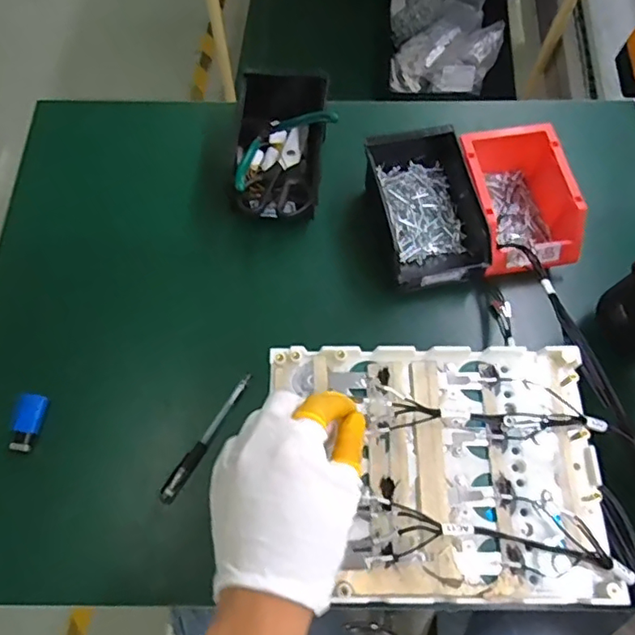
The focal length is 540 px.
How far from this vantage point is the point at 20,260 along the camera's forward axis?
0.611 m

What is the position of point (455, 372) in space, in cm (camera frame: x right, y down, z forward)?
(10.7, 4.3, 42.1)

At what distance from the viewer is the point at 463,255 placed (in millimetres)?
627

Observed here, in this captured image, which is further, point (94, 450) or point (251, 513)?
point (94, 450)

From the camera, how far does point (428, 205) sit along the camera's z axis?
64.6cm

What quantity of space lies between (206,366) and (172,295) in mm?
92

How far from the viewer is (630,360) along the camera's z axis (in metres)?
0.572

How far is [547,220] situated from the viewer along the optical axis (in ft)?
2.133

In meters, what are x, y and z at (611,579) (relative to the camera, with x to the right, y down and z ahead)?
(0.192, 0.171, 0.354)

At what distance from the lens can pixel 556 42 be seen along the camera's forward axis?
1383mm

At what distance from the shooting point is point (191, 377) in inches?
23.62

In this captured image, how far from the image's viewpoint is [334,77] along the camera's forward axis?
1.753 metres

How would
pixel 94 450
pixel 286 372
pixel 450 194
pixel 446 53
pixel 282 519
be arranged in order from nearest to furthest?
1. pixel 282 519
2. pixel 286 372
3. pixel 94 450
4. pixel 450 194
5. pixel 446 53

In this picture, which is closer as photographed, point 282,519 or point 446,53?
point 282,519

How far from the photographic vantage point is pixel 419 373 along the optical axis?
0.421 m

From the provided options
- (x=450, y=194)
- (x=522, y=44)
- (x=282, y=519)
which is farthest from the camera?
(x=522, y=44)

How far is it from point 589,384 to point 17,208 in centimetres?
62.9

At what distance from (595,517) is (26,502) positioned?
497mm

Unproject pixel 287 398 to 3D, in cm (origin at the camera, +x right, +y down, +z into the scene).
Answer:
(-1.9, 5.3, 35.4)

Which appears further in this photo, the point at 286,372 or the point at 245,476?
the point at 286,372

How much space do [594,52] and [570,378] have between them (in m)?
1.317

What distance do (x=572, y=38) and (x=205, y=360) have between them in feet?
4.220

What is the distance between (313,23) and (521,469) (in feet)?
5.481
